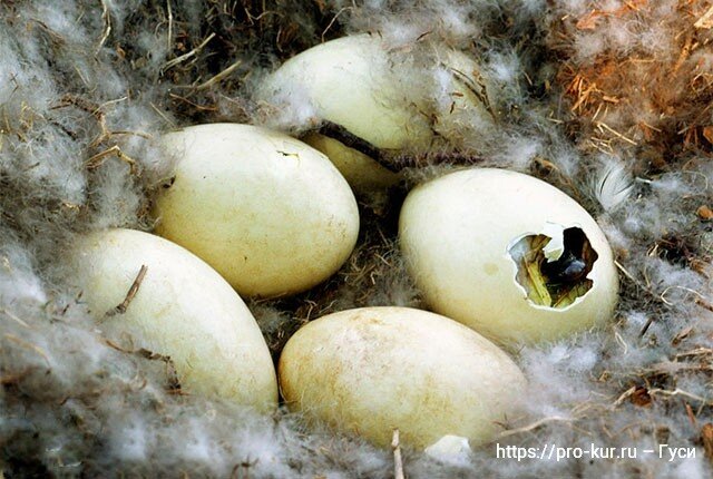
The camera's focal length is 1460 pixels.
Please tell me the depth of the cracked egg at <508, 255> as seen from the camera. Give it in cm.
The cracked egg at <508, 255> is at a depth of 49 centimetres.
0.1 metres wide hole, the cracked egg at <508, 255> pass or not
Yes.
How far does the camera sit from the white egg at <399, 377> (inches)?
The estimated depth of the white egg at <399, 377> from the camera is 18 inches.
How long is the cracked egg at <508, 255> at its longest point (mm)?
The longest side of the cracked egg at <508, 255> is approximately 80 millimetres.
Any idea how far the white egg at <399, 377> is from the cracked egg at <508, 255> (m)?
distance from the white egg at <399, 377> to the cracked egg at <508, 255> is roughly 0.07 metres
